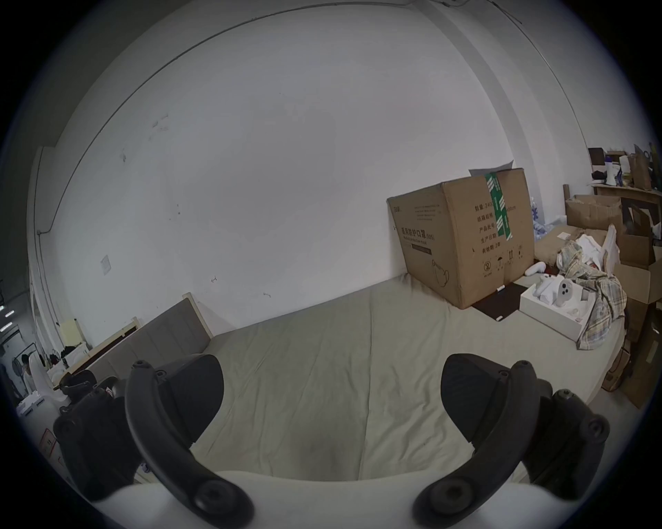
the point at (447, 230) observed depth: 624 millimetres
distance between the point at (447, 230) and the point at (390, 353): 481 millimetres
the point at (308, 193) z distance from camera: 1118 millimetres
larger camera distance the point at (183, 224) or the point at (325, 360): The point at (183, 224)
Euclidean distance the point at (325, 360) to the point at (308, 193): 908 millimetres
